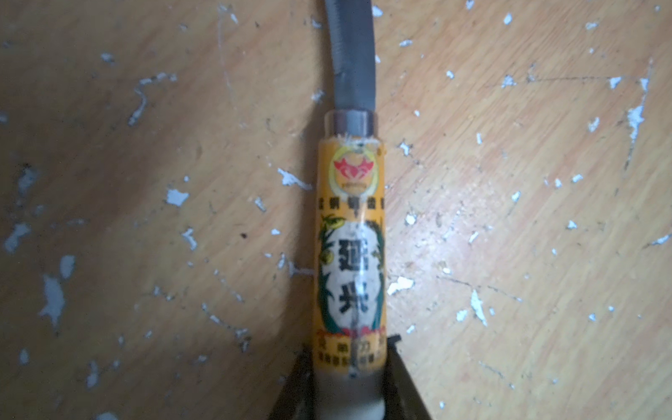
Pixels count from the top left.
- the labelled sickle at pixel (350,255) / the surface at (348,386) distance: 3.4 centimetres
- camera-to-labelled sickle at pixel (350,255) distance: 8.0 centimetres
- the surface at (440,136) depth (from camera): 10.2 centimetres
- the surface at (117,301) range from camera: 9.2 centimetres
- the surface at (348,386) observed depth: 8.0 centimetres
- the surface at (661,268) z distance from camera: 12.0 centimetres
- the surface at (192,387) range from camera: 9.6 centimetres
